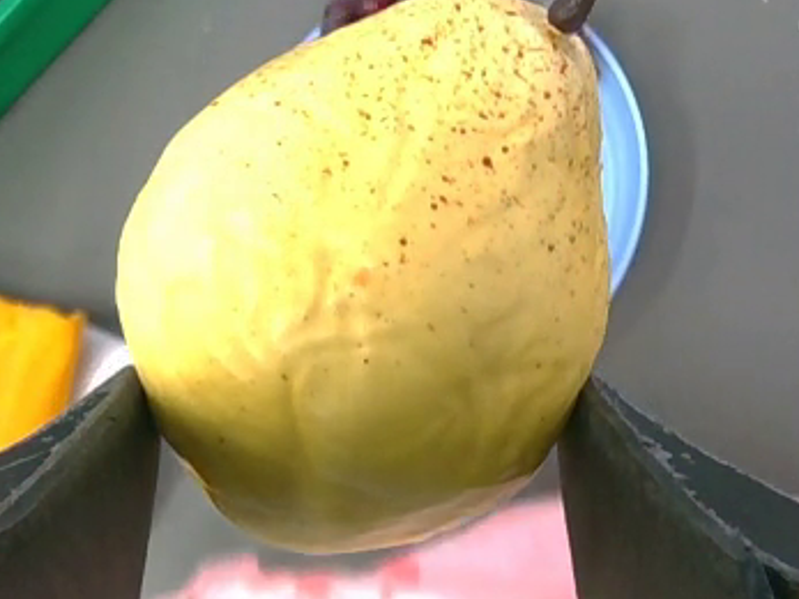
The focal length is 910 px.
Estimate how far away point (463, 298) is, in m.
0.111
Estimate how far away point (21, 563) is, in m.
0.084
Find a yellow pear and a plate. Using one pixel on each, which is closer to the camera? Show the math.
Yellow pear: pixel (364, 286), depth ~ 10.8 cm
Plate: pixel (625, 137), depth ~ 39.9 cm
Compare the depths: 10.8 < 39.9
Closer: yellow pear
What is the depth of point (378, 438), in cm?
11.3
